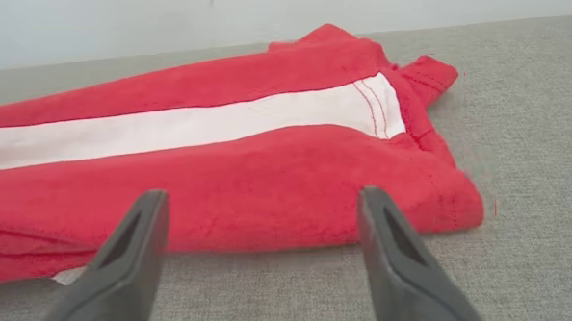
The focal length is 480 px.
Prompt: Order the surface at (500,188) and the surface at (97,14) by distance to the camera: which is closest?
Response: the surface at (500,188)

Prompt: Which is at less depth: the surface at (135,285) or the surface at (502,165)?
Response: the surface at (135,285)

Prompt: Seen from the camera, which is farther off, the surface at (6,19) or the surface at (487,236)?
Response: the surface at (6,19)

